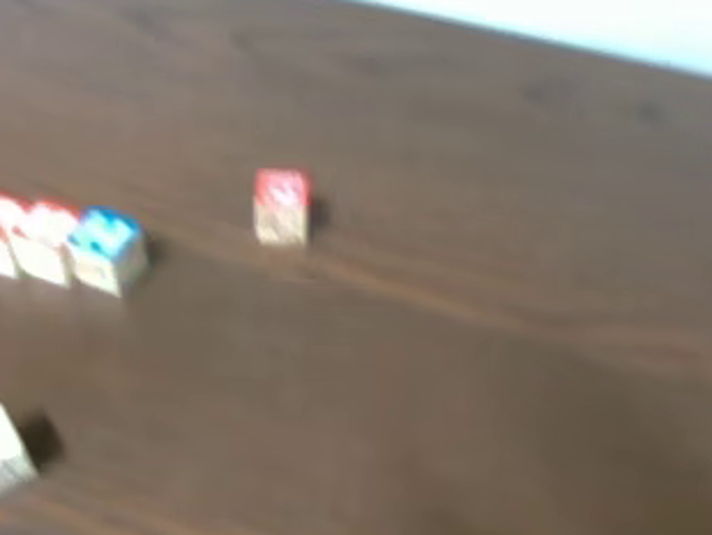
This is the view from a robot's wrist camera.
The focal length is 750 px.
Who's farther from the camera here, point (185, 432) or point (683, 160)?
Answer:
point (683, 160)
Camera distance of point (406, 243)?
Answer:
about 473 mm
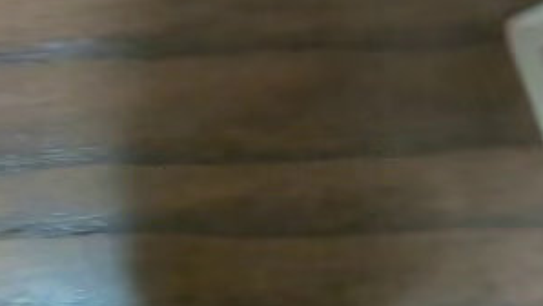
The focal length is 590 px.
Camera distance of point (177, 275)?
Answer:
about 104 mm
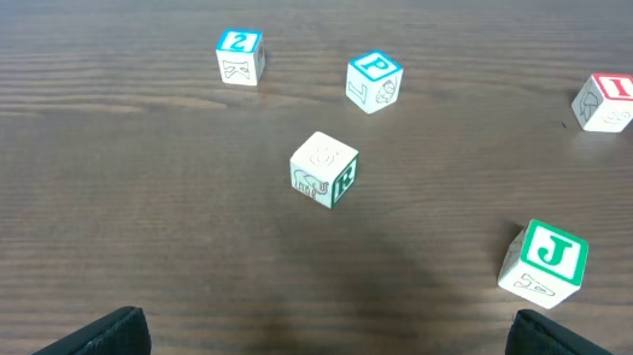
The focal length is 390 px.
Camera distance of point (486, 128)?
Answer:
about 290 mm
